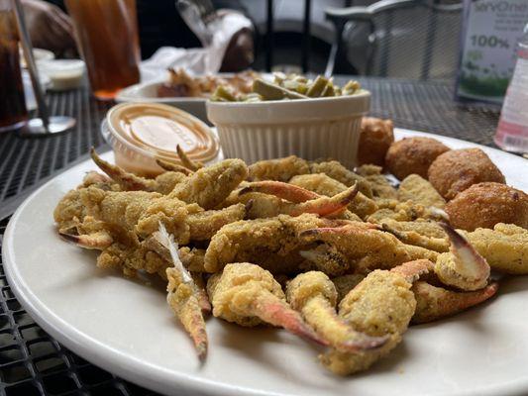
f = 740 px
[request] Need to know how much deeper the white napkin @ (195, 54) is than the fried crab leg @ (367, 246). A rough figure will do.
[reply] about 659 mm
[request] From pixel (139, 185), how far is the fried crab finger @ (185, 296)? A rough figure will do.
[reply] about 97 mm
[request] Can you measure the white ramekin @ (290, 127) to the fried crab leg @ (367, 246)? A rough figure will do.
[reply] about 136 mm
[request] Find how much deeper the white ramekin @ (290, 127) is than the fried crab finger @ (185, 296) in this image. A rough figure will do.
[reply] about 142 mm
